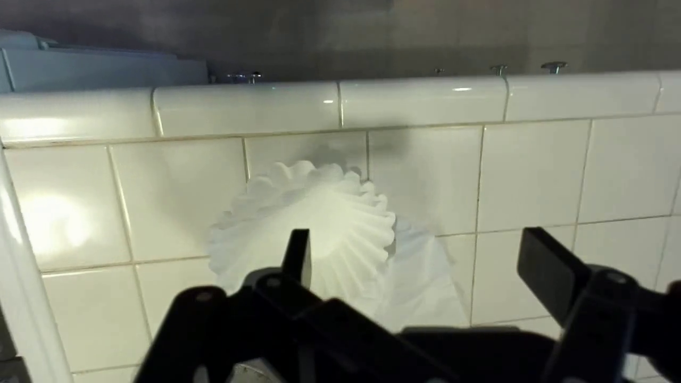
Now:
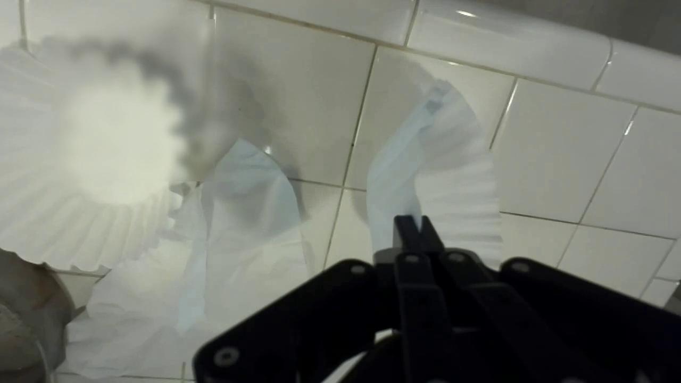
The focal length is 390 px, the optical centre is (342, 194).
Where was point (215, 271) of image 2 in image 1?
[392, 321]
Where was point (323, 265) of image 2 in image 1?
[471, 297]
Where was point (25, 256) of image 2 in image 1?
hidden
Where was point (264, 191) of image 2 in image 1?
[422, 251]
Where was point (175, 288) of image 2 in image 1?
hidden
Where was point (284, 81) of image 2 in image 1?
[423, 169]
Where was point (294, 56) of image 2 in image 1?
[427, 150]
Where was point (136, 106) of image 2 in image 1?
[325, 214]
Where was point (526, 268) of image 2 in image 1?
on the gripper
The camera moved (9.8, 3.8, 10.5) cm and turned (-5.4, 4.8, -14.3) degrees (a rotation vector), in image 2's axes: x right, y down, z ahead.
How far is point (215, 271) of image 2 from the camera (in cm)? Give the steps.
Same point in image 1: (392, 321)
Lens distortion: small
Without the rotation = (392, 321) rotated by (5.4, -4.8, 14.3) degrees = (331, 285)
Disparity in x = 331 - 215 = 116 px
Pixels from centre = 331 - 342 = -11 px
Depth = (focal length * move right - pixels from centre * move ahead) / disparity = (390 * 9.8 - (-11) * 10.5) / 116 = (3822 - (-115.5)) / 116 = 3937.5 / 116 = 33.9 cm
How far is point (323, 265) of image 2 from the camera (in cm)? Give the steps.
Same point in image 1: (471, 297)
Lens distortion: small
Without the rotation = (471, 297) rotated by (5.4, -4.8, 14.3) degrees = (410, 280)
Disparity in x = 410 - 323 = 87 px
Pixels from centre = 410 - 342 = 68 px
Depth = (focal length * move right - pixels from centre * move ahead) / disparity = (390 * 9.8 - 68 * 10.5) / 87 = (3822 - 714) / 87 = 3108 / 87 = 35.7 cm
